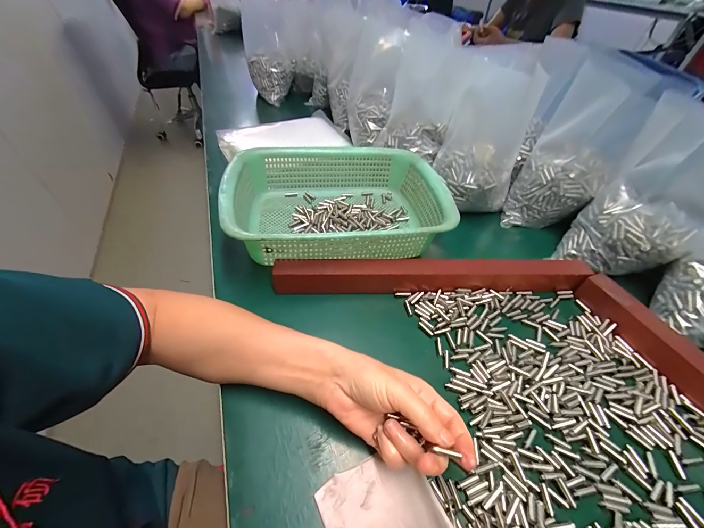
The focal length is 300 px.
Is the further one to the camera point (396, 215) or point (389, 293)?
point (396, 215)

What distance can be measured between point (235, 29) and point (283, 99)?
0.609 m

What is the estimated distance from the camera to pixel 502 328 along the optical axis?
354mm

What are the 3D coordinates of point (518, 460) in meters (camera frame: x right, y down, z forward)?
(0.142, 0.168, 0.255)

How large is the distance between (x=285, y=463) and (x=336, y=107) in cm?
69.4

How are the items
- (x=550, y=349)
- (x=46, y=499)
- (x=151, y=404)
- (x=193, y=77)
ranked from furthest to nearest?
(x=193, y=77)
(x=151, y=404)
(x=550, y=349)
(x=46, y=499)

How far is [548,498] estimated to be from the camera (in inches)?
9.40

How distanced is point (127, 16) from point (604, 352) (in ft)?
6.583

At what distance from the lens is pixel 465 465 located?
0.695 feet

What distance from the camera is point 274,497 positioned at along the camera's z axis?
0.234 m

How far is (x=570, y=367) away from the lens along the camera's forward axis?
1.051 feet

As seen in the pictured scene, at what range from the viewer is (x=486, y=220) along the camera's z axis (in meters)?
0.515

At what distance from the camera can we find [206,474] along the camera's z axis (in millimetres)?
378

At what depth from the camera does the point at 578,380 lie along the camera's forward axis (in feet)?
1.022

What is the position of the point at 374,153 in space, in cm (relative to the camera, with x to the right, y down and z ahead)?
(3.8, -18.3, 49.4)

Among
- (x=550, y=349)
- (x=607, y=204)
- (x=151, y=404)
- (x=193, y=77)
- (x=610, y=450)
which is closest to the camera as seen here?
(x=610, y=450)

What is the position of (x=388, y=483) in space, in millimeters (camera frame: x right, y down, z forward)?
(30, 178, 243)

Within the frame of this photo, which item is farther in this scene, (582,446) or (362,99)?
(362,99)

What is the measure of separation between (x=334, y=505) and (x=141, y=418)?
1.244 ft

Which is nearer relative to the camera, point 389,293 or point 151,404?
point 389,293

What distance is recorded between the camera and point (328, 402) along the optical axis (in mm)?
248

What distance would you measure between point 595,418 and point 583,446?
0.033 m

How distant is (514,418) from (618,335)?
18.5cm
